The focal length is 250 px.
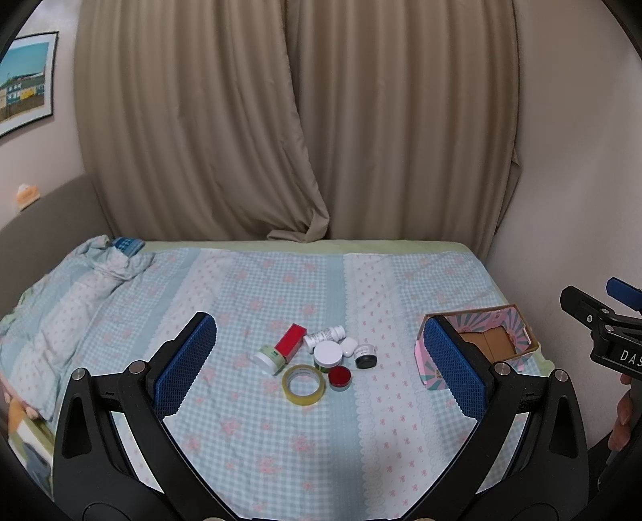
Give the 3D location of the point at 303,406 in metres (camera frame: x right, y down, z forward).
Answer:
(-0.037, 0.361, 0.498)

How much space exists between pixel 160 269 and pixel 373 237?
975 millimetres

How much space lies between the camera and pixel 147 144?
79.9 centimetres

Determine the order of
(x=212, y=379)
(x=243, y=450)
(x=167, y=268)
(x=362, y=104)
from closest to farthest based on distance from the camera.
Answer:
(x=243, y=450), (x=212, y=379), (x=362, y=104), (x=167, y=268)

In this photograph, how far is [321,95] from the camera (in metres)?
0.774

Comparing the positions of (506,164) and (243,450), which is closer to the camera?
(243,450)

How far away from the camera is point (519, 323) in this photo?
51.6cm

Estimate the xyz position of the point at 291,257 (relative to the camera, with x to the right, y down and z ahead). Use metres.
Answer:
(-0.114, 0.021, 1.011)

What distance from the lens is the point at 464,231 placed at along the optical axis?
1020 millimetres

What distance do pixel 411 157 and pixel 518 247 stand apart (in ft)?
2.034

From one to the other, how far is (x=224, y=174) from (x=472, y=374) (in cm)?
97.0

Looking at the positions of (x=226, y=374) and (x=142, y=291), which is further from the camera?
(x=142, y=291)

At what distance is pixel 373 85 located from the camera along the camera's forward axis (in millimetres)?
752

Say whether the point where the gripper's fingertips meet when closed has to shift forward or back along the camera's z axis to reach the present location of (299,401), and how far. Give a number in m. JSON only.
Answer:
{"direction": "forward", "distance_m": 0.362}

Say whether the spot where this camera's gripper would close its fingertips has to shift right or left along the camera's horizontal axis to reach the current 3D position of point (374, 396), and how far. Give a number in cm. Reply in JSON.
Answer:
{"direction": "right", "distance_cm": 13.4}

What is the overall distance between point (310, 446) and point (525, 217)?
44.40 inches

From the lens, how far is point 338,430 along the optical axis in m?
0.443

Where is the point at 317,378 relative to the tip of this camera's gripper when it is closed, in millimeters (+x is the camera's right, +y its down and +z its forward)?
(-5, 275, 420)

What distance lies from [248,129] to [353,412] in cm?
91.5

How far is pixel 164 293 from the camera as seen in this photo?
0.809 metres

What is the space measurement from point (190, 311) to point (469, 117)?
1317 mm

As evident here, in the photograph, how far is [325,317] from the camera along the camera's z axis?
75.7 centimetres

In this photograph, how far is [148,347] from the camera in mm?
591

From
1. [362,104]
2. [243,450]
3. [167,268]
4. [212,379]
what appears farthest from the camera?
[167,268]

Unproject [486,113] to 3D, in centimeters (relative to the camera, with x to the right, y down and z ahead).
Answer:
(70.1, -58.7, 74.2)

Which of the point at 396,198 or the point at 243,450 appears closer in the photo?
the point at 243,450

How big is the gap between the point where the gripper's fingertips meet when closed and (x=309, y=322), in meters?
0.632
